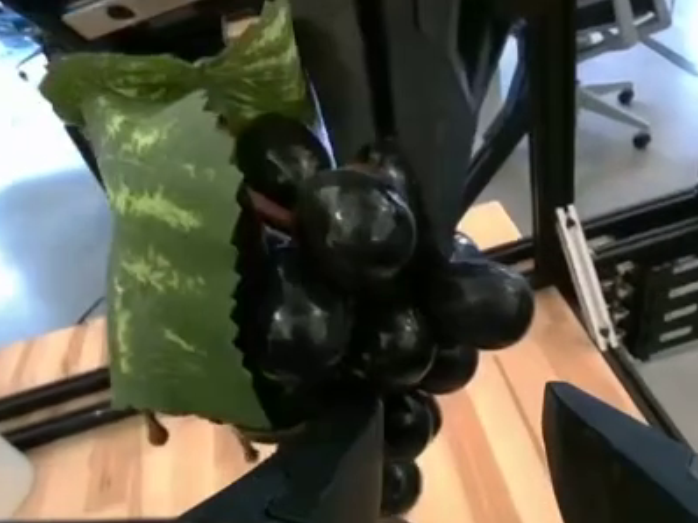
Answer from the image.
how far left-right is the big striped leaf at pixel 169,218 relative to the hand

Left 0.047 m.

